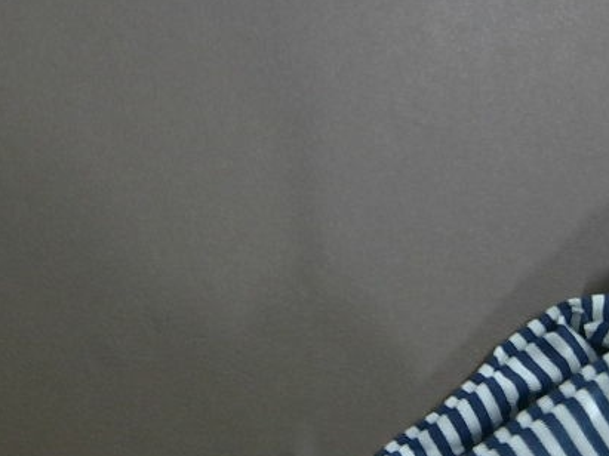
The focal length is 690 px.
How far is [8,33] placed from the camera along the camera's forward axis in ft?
0.541

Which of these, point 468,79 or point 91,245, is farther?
point 468,79

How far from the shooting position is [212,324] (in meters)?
0.172

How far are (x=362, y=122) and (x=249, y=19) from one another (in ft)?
0.127

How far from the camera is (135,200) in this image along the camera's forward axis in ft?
0.555

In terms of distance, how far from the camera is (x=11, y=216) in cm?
16.4

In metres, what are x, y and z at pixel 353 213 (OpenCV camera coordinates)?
(0.013, -0.004, 0.179)

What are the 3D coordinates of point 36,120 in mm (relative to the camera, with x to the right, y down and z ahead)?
(-62, -25, 165)

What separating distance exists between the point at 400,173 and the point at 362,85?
2.6cm

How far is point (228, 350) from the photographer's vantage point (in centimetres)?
17.2

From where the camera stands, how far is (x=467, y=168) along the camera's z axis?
0.612 ft

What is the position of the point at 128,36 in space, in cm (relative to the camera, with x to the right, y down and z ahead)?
(-4.3, -4.7, 17.0)

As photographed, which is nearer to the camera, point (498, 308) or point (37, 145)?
point (37, 145)

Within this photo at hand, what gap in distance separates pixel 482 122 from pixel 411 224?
1.40 inches

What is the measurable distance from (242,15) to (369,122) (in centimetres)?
4.2

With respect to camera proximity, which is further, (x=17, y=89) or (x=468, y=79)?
(x=468, y=79)

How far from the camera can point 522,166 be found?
0.625ft

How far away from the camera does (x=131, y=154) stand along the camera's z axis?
0.169m

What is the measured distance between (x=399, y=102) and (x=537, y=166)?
0.146 feet

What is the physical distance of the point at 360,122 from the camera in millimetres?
181

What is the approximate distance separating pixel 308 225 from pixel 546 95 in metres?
0.079
